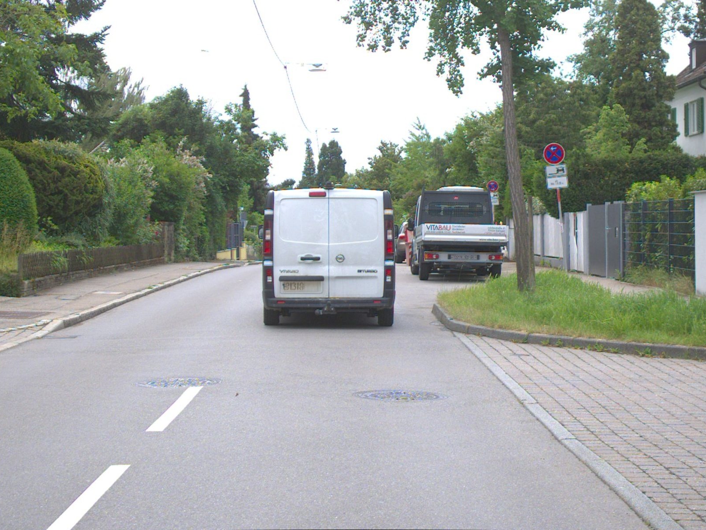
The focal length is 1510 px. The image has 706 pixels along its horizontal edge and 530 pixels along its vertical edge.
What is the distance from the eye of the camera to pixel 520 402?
1280 centimetres

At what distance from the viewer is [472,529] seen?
24.6 ft

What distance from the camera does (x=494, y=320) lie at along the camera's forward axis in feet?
64.6

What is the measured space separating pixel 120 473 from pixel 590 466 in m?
2.91

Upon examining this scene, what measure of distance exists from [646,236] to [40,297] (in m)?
12.2

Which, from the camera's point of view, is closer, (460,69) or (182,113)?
(460,69)

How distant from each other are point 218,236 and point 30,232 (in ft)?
107

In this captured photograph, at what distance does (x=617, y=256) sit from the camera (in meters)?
33.8

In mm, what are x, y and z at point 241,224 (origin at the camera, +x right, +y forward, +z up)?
(-5734, 77566, 2054)

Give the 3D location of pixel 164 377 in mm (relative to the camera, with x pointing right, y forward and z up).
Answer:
(-1773, 14228, -1048)

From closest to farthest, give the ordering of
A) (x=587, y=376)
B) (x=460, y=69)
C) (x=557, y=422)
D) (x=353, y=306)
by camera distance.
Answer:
1. (x=557, y=422)
2. (x=587, y=376)
3. (x=353, y=306)
4. (x=460, y=69)

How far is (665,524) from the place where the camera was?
7563 mm

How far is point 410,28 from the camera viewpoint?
22.6 m

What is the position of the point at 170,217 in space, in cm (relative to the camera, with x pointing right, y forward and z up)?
(-645, 5326, 166)

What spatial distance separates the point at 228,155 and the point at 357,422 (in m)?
54.8

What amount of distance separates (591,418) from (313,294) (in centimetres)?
886

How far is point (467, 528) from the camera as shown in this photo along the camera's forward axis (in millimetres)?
7507

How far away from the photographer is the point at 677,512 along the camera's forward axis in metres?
7.97

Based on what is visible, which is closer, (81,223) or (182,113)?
(81,223)

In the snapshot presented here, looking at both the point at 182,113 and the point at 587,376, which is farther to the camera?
the point at 182,113

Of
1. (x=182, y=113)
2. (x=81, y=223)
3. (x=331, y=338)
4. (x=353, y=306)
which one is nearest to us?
(x=331, y=338)

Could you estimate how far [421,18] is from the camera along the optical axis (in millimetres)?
22452

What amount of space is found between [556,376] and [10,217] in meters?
18.6
